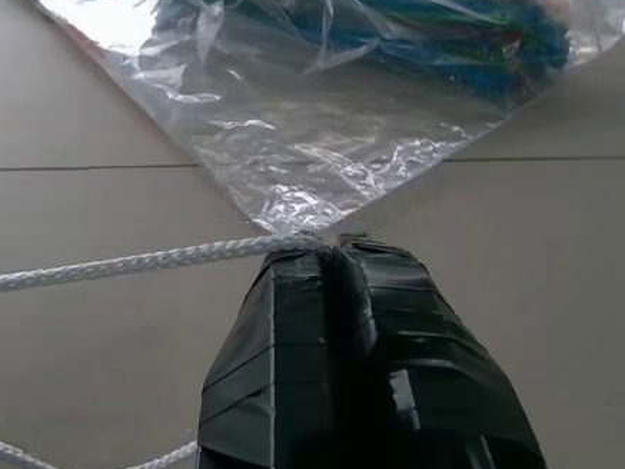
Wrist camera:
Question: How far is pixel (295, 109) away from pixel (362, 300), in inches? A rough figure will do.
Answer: 7 inches

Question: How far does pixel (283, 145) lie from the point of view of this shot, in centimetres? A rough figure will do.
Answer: 21 centimetres

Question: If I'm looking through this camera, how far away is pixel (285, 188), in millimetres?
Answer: 192 millimetres

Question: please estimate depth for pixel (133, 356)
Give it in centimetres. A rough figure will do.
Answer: 14 centimetres

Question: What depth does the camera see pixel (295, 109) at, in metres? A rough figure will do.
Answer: 0.23 metres

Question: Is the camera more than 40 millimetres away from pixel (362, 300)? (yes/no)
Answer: yes

